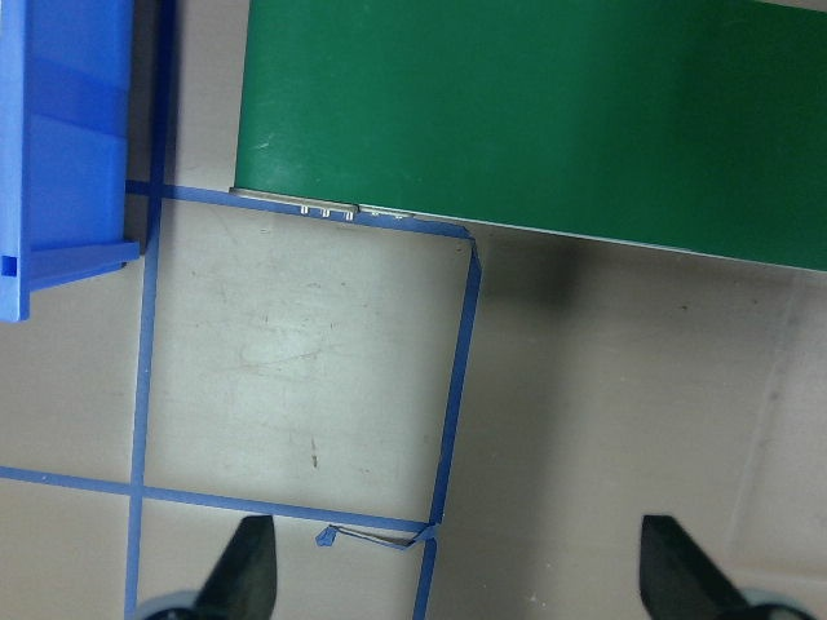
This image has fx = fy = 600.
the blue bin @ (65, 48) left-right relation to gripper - left
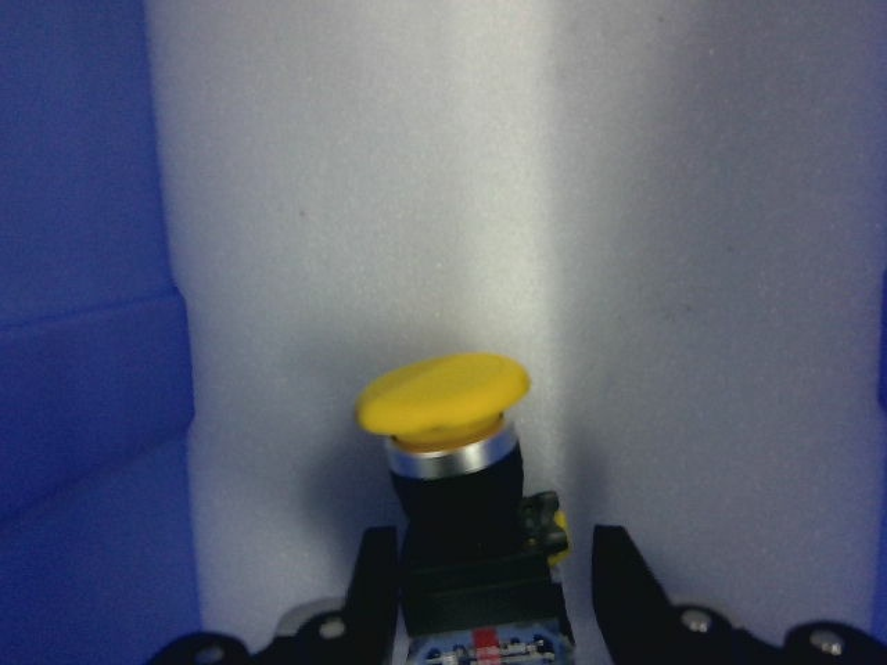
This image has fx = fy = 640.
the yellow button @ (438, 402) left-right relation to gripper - left
